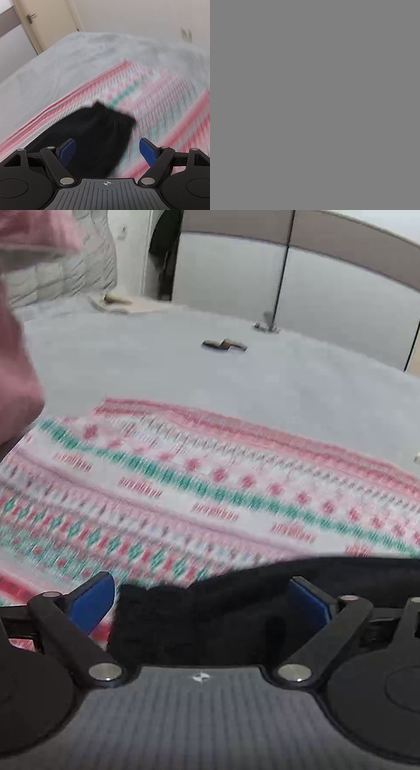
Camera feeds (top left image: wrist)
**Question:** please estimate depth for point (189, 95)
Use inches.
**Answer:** about 9.8 inches

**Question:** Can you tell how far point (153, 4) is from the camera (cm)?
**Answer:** about 89.7 centimeters

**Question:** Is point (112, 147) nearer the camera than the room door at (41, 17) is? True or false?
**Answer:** true

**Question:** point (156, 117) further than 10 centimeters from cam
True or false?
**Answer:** true

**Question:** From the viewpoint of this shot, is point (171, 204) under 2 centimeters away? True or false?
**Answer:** false

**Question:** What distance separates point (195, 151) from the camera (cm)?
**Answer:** about 7.8 centimeters

